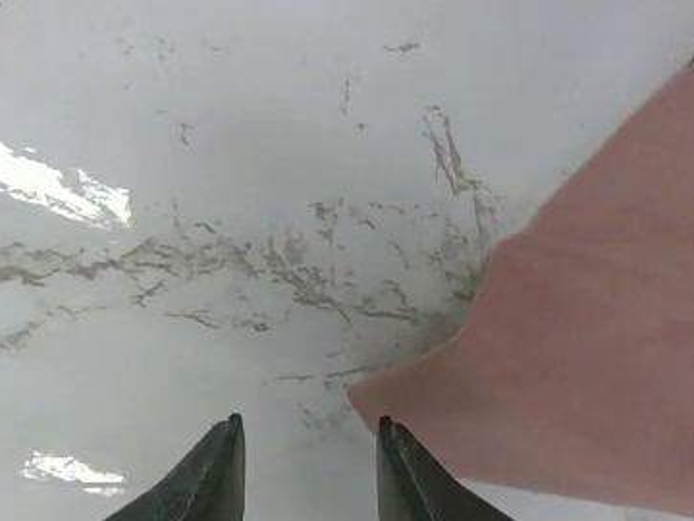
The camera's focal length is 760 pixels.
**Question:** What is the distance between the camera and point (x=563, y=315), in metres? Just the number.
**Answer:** 0.172

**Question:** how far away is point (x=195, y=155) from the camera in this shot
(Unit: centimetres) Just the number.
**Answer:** 15.1

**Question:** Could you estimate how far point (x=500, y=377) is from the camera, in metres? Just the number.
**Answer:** 0.174

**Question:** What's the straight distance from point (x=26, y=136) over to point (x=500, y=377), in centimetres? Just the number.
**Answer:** 11.3

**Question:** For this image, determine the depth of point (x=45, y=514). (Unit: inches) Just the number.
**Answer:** 6.6

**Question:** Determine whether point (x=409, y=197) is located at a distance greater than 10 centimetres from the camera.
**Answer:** Yes

